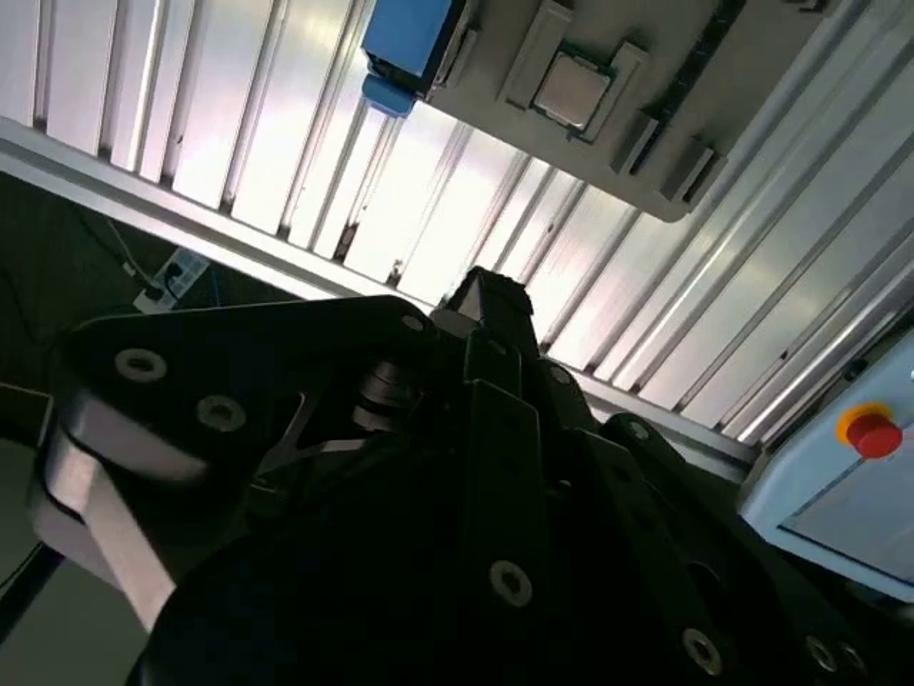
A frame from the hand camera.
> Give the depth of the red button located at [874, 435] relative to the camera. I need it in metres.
0.370 m
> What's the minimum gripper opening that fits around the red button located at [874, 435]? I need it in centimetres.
2.7 cm
